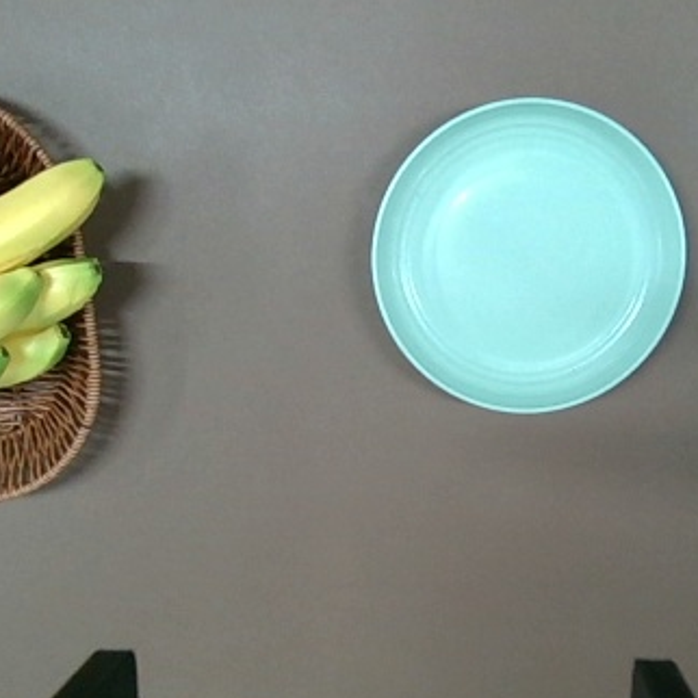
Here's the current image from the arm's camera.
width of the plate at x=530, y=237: 20.1 cm
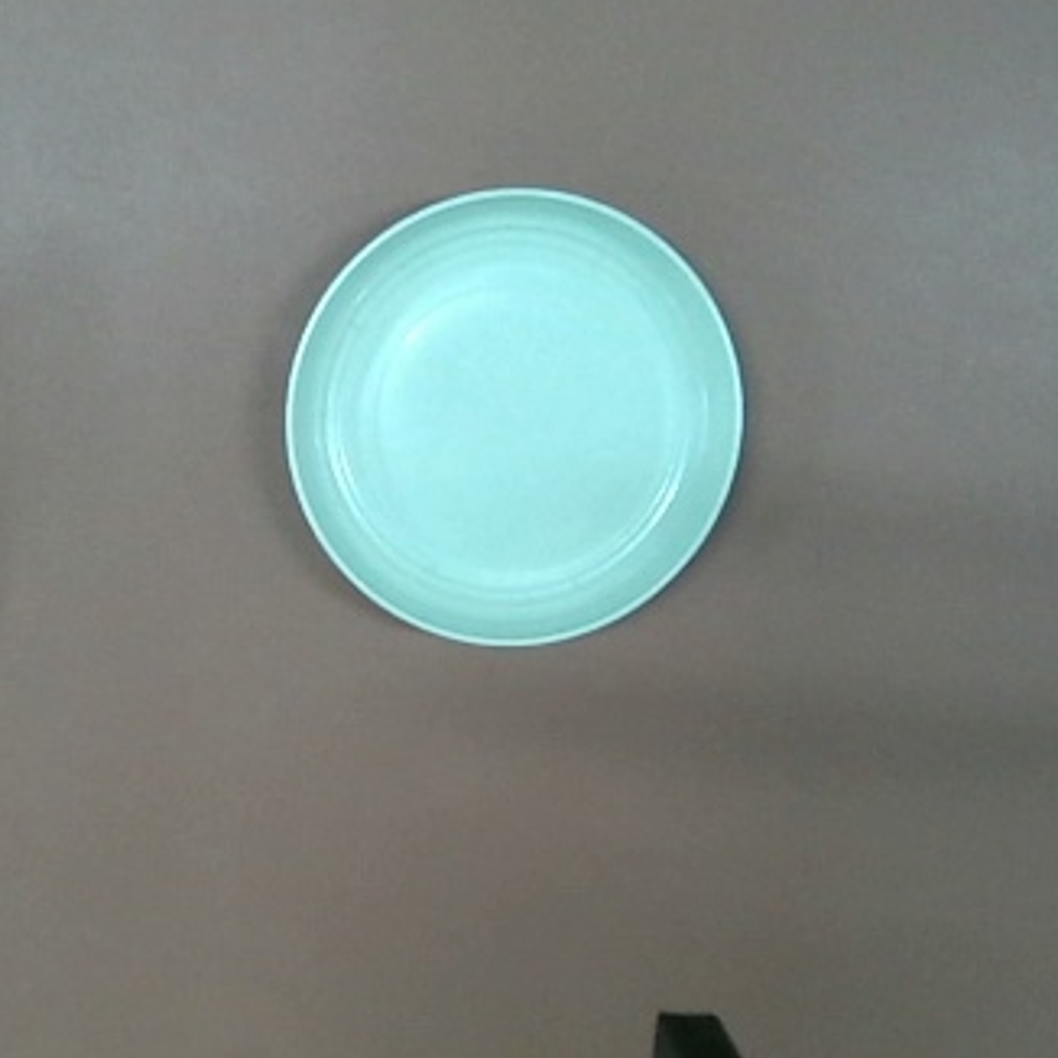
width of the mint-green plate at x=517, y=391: 20.2 cm
